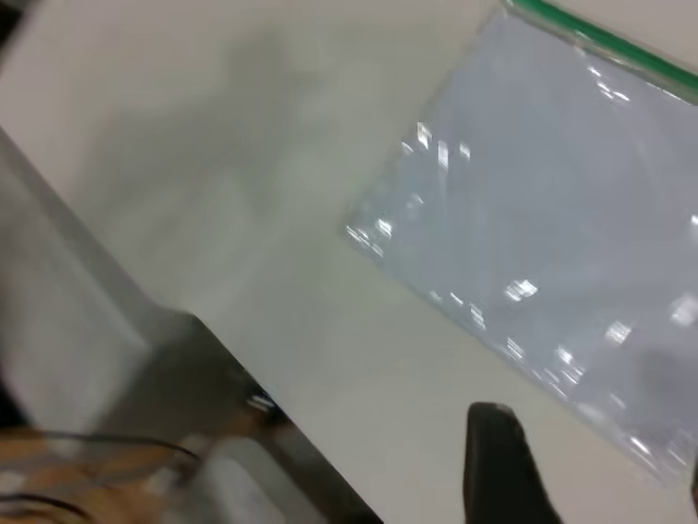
(1) i need the depth for the spot at pixel (x=52, y=97)
Solution: roughly 74.5 cm
(2) How far do you reckon the spot at pixel (x=52, y=97) is from the spot at pixel (x=537, y=369)?
Solution: roughly 59.4 cm
(3) The spot at pixel (x=443, y=74) — depth?
Solution: roughly 53.5 cm
(4) From where this photo was taken, how far away is the spot at pixel (x=564, y=285)?
Solution: roughly 47.5 cm
(5) For this image, determine the depth of the spot at pixel (x=189, y=238).
Solution: roughly 63.7 cm
